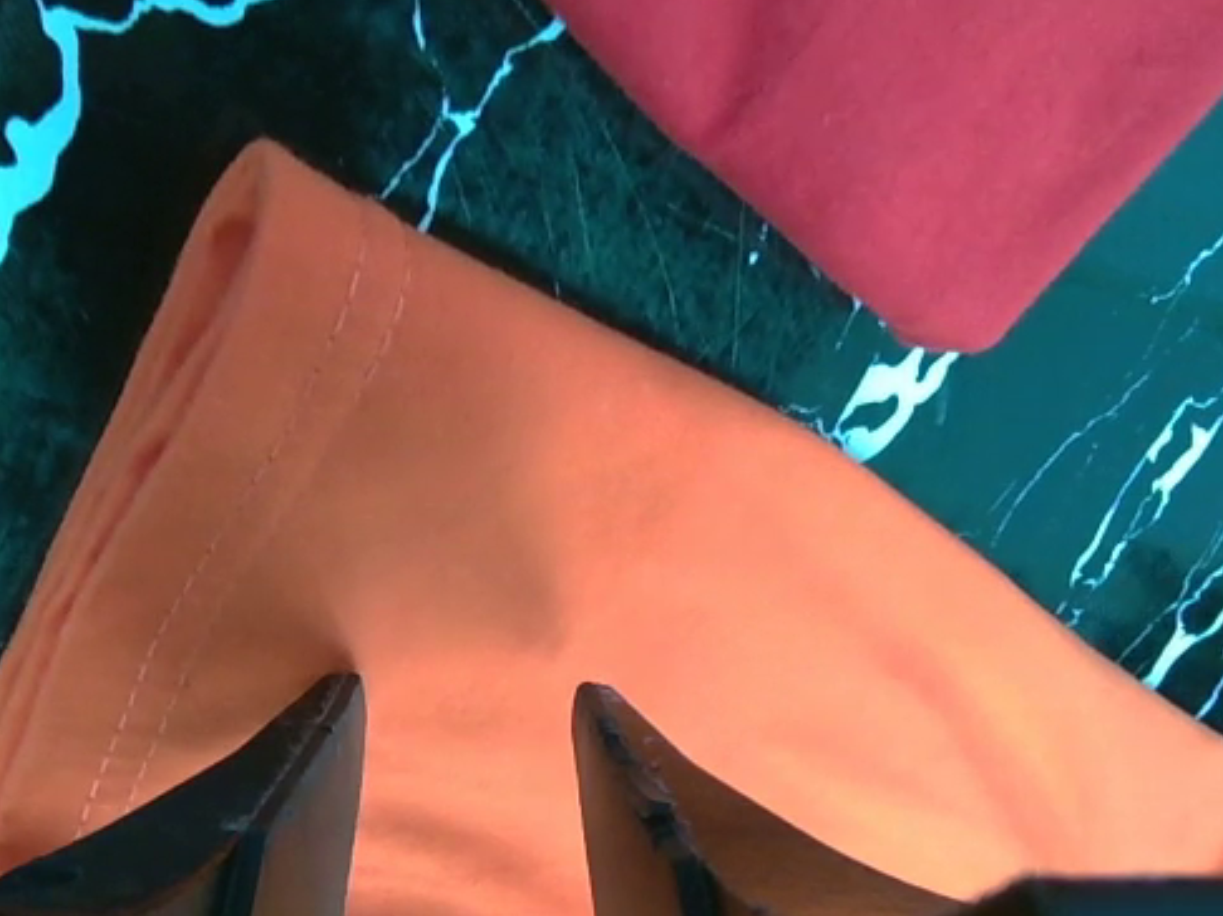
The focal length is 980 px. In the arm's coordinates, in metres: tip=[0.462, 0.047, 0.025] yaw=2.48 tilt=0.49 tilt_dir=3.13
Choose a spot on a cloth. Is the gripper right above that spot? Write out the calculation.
Cloth: at (378, 461)
Spot straight below the gripper: (453, 678)
Offset right in the image ≈ -0.012 m
Offset up in the image ≈ 0.041 m
Image right, in the arm's axes = (cos(yaw), sin(yaw)) = (cos(2.48), sin(2.48)) = (-0.789, 0.614)
Image up, in the arm's axes = (-sin(yaw), cos(yaw)) = (-0.614, -0.789)
Move = offset right × image right + offset up × image up = -0.012 × (-0.789, 0.614) + 0.041 × (-0.614, -0.789) = (-0.016, -0.040) m
New position = tip + move = (0.462, 0.047) + (-0.016, -0.040) = (0.446, 0.007) m
Distance to move = √((-0.016)² + (-0.040)²) = 0.043 m
Lined up (within 0.02 m)? 0.043 ≥ 0.02, so no
